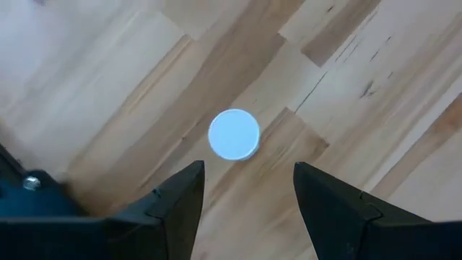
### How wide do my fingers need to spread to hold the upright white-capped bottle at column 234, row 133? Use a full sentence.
A grasp on the upright white-capped bottle at column 234, row 133 requires a jaw opening of about 2.7cm.

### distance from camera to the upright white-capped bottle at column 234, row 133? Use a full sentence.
The z-distance from the camera to the upright white-capped bottle at column 234, row 133 is 12.2cm.

